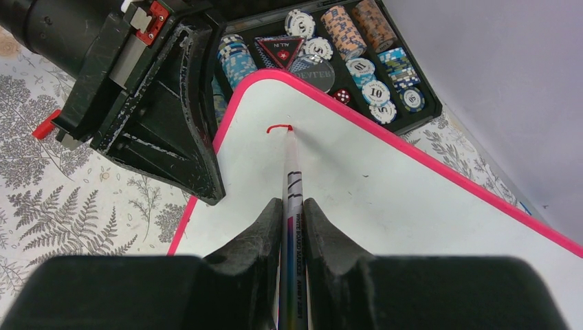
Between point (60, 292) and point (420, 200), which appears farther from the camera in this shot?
point (420, 200)

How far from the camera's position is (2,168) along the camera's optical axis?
33.4cm

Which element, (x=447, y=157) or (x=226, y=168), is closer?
(x=226, y=168)

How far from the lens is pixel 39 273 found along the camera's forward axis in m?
0.033

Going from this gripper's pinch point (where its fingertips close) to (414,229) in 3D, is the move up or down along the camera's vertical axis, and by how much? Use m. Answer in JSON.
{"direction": "down", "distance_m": 0.022}

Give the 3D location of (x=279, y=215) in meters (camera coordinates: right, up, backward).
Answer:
(-0.006, -0.018, -0.117)

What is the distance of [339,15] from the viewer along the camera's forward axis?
0.404 metres

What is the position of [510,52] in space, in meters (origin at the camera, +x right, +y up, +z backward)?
(0.274, 0.147, -0.373)

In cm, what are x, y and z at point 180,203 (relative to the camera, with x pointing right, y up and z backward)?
(-14.0, -4.3, -36.4)

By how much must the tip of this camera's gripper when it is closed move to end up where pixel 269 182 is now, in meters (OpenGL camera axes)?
(-0.017, 0.009, -0.056)

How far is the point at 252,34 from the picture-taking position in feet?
1.258

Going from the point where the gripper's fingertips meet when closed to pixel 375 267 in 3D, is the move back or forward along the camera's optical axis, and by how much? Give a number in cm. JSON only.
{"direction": "back", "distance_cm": 11.7}

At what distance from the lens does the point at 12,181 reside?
13.12 inches

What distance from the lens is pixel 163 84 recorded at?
0.538 feet

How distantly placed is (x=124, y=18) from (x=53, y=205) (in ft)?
1.002

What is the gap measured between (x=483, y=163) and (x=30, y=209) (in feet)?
2.020

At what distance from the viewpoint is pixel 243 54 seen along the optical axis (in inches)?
13.91

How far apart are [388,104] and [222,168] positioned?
0.899ft

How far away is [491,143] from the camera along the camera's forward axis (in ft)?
1.550

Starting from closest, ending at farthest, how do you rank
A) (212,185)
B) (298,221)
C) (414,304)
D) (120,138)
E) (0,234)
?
(414,304) < (298,221) < (120,138) < (212,185) < (0,234)

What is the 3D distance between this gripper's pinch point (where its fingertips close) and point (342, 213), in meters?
0.066

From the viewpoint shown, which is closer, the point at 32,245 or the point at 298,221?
the point at 298,221

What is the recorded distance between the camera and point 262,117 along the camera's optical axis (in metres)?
0.183

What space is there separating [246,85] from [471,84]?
1.335 ft

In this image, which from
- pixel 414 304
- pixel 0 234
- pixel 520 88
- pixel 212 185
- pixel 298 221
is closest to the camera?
pixel 414 304

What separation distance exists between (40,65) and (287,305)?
451 mm

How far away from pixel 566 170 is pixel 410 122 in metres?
0.233
